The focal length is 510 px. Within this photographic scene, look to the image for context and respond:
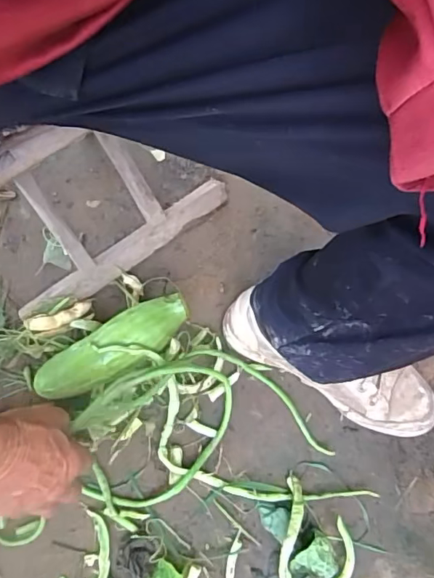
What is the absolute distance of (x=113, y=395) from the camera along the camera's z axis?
1.612ft

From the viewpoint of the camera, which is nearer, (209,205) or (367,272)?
(367,272)

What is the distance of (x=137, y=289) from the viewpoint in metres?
0.603

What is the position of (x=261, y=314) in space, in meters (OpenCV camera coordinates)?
(0.043, 0.025, 0.491)

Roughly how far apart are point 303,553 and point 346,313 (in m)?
0.249

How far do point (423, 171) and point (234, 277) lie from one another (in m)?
0.439

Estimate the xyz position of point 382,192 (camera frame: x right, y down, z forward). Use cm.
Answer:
(8.3, -4.8, 25.7)

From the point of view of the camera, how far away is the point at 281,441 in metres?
0.539

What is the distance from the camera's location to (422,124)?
6.96 inches

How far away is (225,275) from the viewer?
0.618m

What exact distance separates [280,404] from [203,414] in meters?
0.085

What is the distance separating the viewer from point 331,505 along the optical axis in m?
0.513

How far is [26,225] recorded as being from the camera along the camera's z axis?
2.111 feet

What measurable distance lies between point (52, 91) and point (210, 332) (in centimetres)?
34.2

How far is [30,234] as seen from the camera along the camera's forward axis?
637mm

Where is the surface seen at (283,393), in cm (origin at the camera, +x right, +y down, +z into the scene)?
(7.2, 11.5, 55.3)

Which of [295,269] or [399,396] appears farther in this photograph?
[399,396]

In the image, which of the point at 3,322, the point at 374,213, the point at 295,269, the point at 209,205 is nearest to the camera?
the point at 374,213

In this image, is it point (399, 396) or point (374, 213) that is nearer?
point (374, 213)

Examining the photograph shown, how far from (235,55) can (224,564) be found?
17.51 inches

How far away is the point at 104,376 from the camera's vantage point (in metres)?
0.521

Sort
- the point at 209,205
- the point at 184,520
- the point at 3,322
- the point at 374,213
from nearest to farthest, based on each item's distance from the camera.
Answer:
the point at 374,213 → the point at 184,520 → the point at 3,322 → the point at 209,205

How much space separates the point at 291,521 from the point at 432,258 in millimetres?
319
